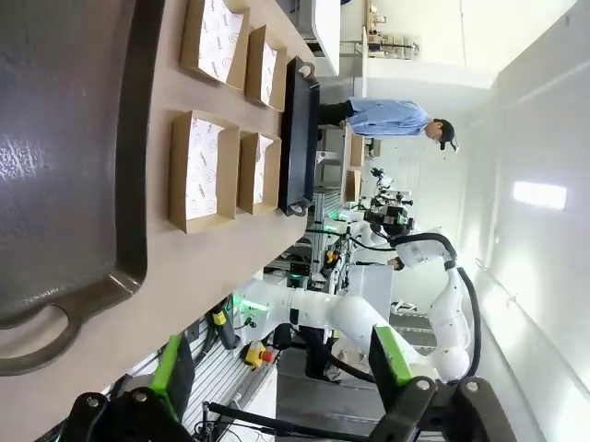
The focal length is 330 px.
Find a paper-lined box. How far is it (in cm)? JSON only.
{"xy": [206, 140], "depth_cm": 43.8}
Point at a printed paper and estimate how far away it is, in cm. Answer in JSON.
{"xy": [201, 166], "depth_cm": 44.1}
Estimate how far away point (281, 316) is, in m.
1.021
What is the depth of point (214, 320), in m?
0.821
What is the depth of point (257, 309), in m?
1.002
